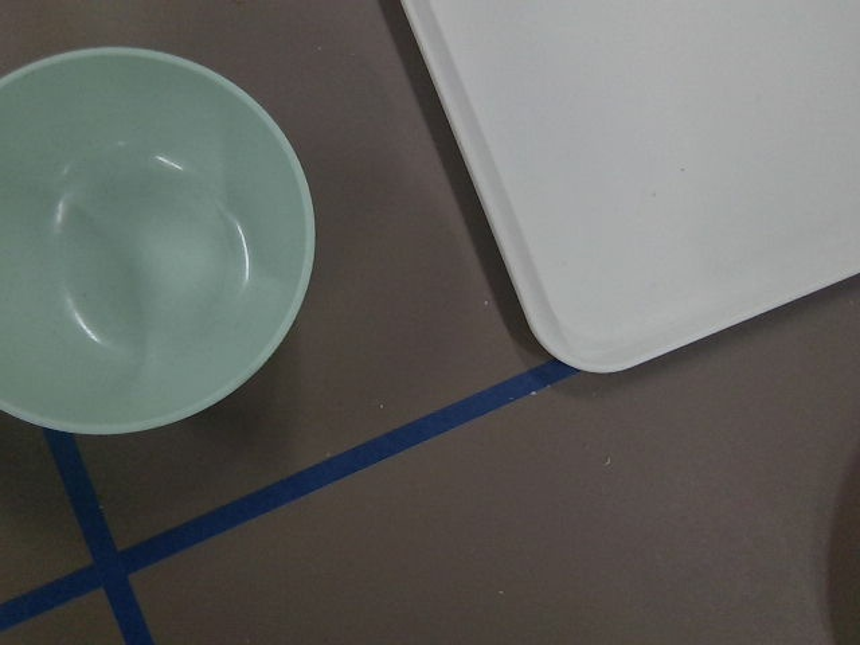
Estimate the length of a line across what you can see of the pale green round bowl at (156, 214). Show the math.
True size ≈ 12.9 cm
Opposite edges: (157, 53), (157, 425)
Apparent size = 425 - 53 = 372 px
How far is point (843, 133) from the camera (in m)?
0.309
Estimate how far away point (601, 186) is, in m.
0.290
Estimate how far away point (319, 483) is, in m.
0.263
